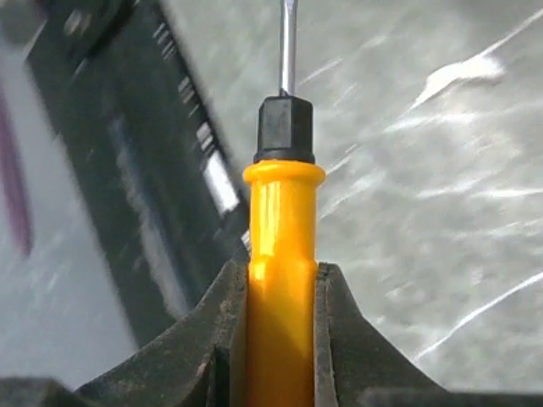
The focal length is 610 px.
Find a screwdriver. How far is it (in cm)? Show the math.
Position in the image: (284, 176)
Edges: (251, 218), (315, 218)
Span in pixels = 315 − 251 = 64 px
Physical span ≈ 1.4 cm
Distance from the camera = focal length × physical span / span in pixels = 610 × 1.4 / 64 = 13.3 cm
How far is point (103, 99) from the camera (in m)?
0.36
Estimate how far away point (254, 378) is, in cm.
12.0
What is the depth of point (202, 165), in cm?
31.7
